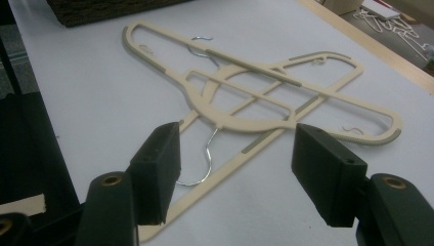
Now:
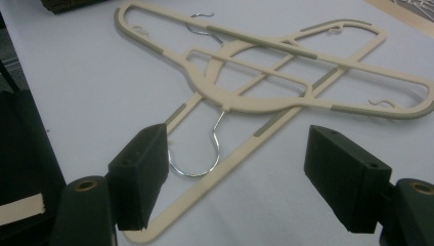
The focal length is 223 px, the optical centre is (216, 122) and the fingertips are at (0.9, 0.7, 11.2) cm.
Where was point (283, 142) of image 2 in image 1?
[267, 159]
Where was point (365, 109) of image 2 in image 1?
[339, 134]
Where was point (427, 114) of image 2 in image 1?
[390, 141]
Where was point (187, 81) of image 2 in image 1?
[186, 99]
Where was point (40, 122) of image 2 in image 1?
[50, 128]
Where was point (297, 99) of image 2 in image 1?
[281, 122]
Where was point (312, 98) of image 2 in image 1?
[294, 122]
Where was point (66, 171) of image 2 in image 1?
[74, 174]
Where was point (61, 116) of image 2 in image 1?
[71, 124]
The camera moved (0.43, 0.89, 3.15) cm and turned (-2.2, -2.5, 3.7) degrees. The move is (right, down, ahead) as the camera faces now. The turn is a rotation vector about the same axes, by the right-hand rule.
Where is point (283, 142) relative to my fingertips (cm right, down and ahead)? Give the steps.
In image 1: (267, 159)
Lens distortion: small
Without the rotation = (267, 159) rotated by (2.2, 2.5, -3.7) degrees = (279, 147)
Parallax in y = 147 - 142 = 5 px, too small to triangulate
Depth by eye ≈ 22.0 cm
Right of the camera = (x - centre x) × depth / focal length = (283 - 216) × 22.0 / 223 = 6.6 cm
Down from the camera = (y - centre y) × depth / focal length = (142 - 122) × 22.0 / 223 = 2.0 cm
From the fingertips = (right, down, depth) - fingertips = (6.6, 2.0, 22.0) - (0.9, 0.7, 11.2) = (5.7, 1.3, 10.8) cm
Between the fingers? no
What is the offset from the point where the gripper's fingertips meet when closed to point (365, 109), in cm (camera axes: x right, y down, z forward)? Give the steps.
In image 1: (339, 134)
Lens distortion: small, but the parallax is too slight for a reliable depth
Depth by eye ≈ 23.4 cm
Right of the camera ≈ 15.8 cm
Down from the camera ≈ -1.5 cm
From the fingertips = (right, down, depth) - fingertips = (15.8, -1.5, 23.4) - (0.9, 0.7, 11.2) = (14.9, -2.2, 12.2) cm
Between the fingers? no
